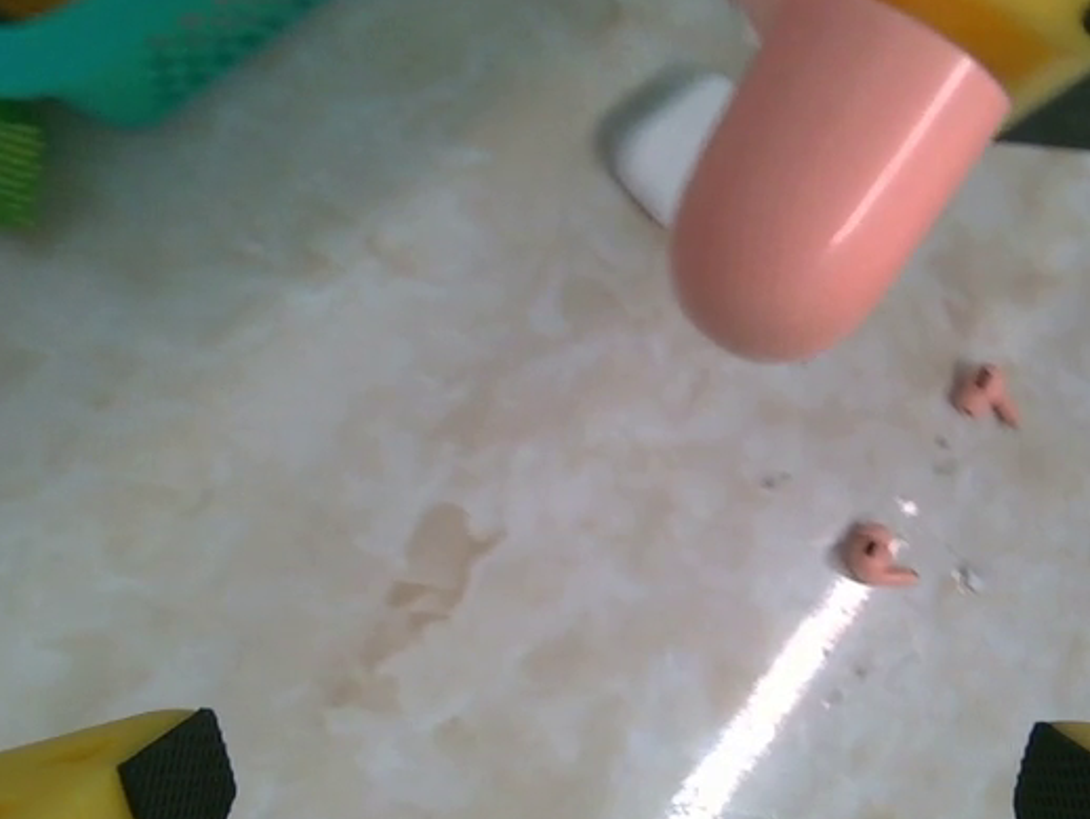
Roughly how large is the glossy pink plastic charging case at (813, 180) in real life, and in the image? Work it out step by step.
Physical span ≈ 3.0 cm
Edge pixels: (714, 337), (915, 21)
Apparent span = sqrt((915 - 714)^2 + (337 - 21)^2) = 375 px
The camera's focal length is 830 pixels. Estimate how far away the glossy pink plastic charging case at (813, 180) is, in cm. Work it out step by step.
Distance = focal length * physical span / apparent span = 830 * 3.0 / 375 = 6.6 cm
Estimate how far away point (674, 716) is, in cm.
29.9
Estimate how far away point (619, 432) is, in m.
0.30
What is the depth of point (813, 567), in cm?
32.1
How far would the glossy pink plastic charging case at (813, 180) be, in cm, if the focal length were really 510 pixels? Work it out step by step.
Distance = focal length * physical span / apparent span = 510 * 3.0 / 375 = 4.1 cm
